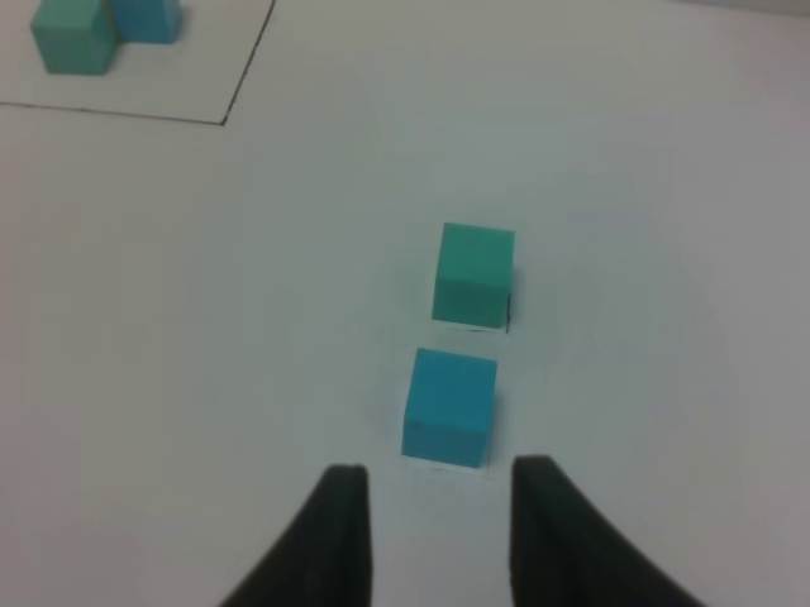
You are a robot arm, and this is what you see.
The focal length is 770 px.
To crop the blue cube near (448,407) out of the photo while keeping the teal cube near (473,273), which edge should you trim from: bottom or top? Bottom.
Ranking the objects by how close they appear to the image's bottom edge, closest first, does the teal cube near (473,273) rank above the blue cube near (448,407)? No.
